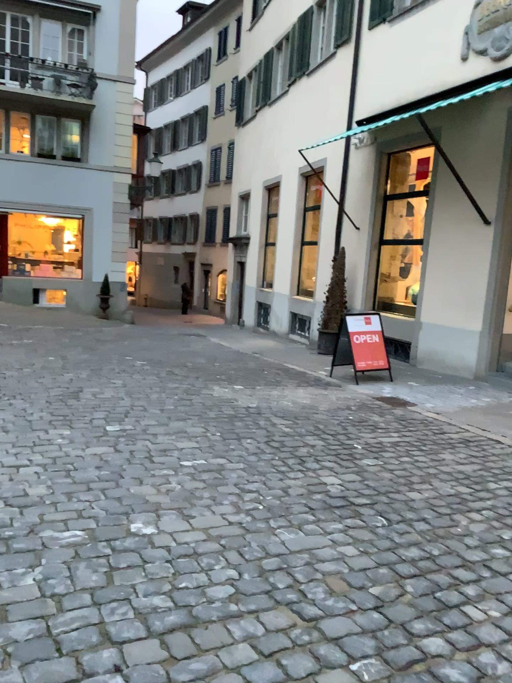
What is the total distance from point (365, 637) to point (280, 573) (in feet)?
1.63

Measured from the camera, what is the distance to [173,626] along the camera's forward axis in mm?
2025

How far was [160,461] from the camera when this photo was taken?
3787 millimetres

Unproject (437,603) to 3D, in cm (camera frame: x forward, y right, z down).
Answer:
(235, 76, 112)

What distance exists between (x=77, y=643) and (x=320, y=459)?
99.7 inches

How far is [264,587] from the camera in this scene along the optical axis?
2.36 m

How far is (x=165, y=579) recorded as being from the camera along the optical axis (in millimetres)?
2340

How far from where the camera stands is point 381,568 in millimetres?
2596

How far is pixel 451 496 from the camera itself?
3.64 metres

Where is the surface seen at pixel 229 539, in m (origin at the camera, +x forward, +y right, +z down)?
(2.76, -0.13, 1.00)

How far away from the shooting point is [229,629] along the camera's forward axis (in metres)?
2.05

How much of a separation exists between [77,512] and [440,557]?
1821mm

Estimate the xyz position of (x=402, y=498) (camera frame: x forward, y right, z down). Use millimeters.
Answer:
(3508, 919, 1025)

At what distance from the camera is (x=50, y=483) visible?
10.6 feet

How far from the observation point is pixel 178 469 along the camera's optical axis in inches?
145
